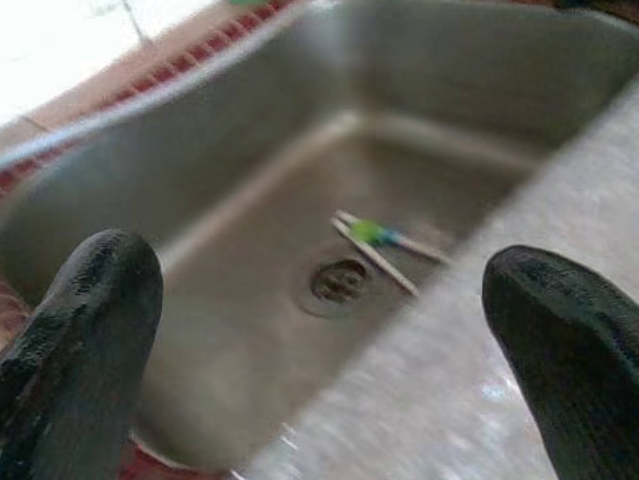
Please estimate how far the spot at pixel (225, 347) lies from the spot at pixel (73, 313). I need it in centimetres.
37
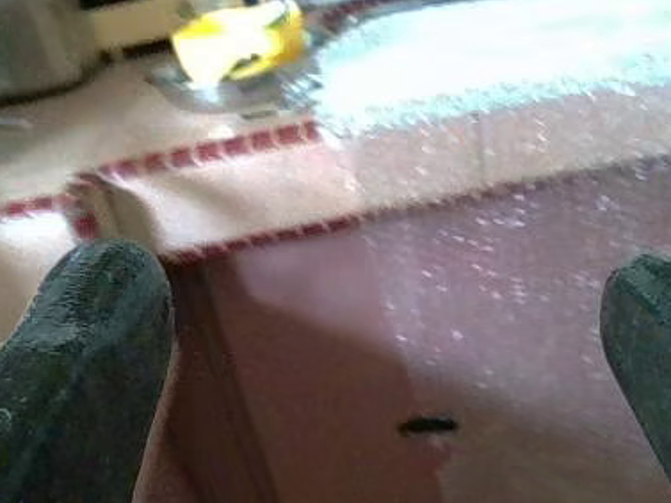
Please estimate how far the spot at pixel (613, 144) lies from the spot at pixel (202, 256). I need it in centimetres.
32
